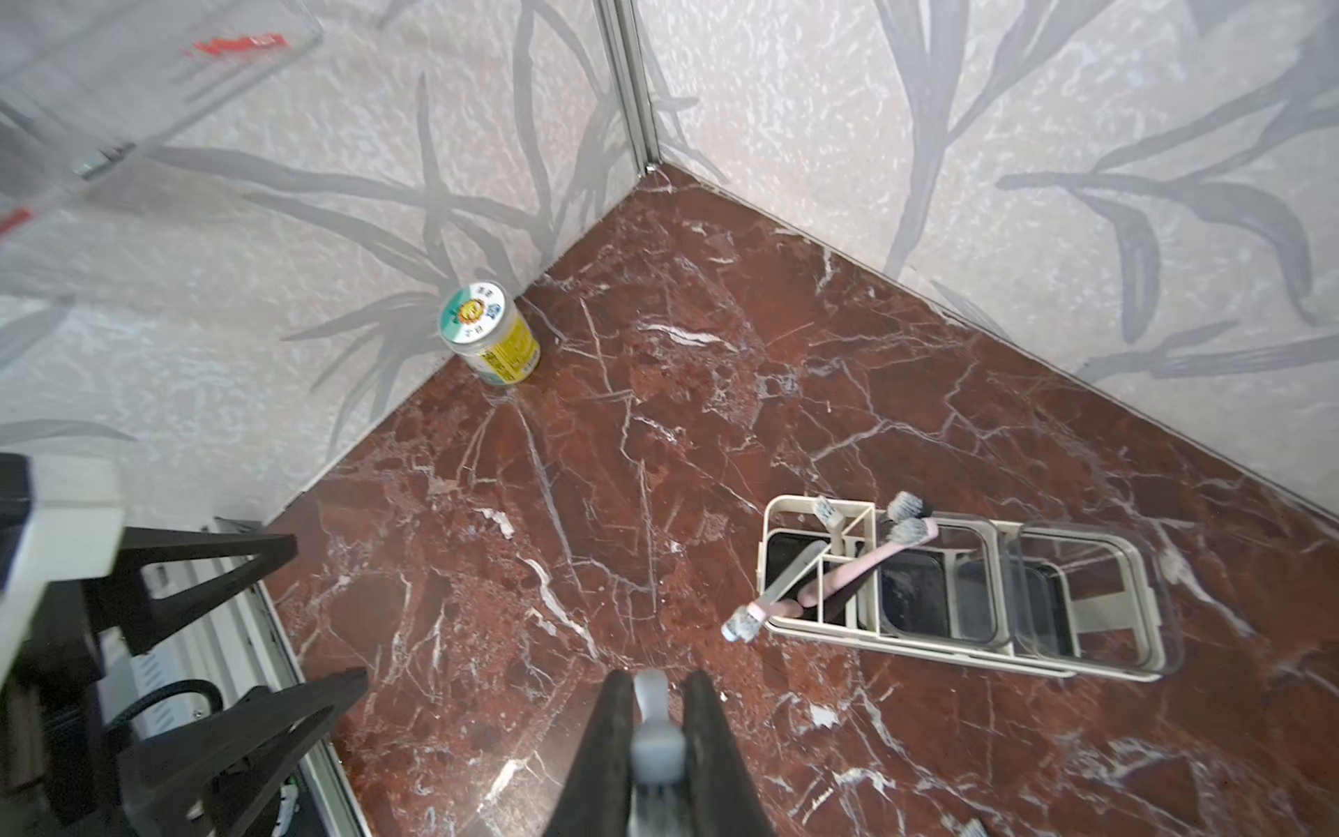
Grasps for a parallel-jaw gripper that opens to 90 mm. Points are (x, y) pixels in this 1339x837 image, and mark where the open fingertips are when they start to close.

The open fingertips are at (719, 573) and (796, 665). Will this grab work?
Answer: Yes

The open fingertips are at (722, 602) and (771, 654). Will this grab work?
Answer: Yes

